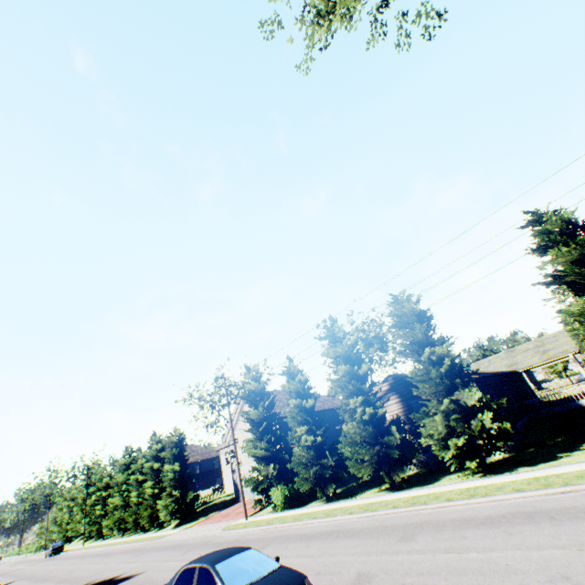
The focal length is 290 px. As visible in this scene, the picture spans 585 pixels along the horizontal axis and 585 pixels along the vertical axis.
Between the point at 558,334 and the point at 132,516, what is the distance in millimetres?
54912

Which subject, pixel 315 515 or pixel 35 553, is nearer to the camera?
pixel 315 515

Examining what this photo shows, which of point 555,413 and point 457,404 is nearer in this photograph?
point 457,404

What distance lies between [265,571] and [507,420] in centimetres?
1966

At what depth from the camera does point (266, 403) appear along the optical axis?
87.6ft

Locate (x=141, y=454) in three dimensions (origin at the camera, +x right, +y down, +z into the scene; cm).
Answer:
(-2280, 2446, 4409)

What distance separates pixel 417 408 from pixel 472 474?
595cm

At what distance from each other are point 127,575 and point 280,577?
1746 centimetres

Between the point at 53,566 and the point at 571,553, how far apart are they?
50.4 meters

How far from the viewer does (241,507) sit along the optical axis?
3016cm

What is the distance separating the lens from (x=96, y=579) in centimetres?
1911

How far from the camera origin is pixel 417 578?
23.5ft

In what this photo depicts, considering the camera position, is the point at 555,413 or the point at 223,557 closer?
the point at 223,557

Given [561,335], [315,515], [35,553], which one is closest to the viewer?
[315,515]

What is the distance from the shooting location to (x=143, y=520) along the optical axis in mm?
37125

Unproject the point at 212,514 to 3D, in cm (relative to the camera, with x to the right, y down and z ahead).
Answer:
(-886, 2456, 3241)

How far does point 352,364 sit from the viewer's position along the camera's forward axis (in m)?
21.4

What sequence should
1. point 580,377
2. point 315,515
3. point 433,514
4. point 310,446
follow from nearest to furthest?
point 433,514 < point 315,515 < point 310,446 < point 580,377

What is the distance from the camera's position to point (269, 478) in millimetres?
24141

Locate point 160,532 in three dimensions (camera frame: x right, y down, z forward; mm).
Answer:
(-14887, 27045, 32969)

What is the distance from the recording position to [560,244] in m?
13.0

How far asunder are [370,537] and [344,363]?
11239mm

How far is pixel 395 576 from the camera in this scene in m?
7.61
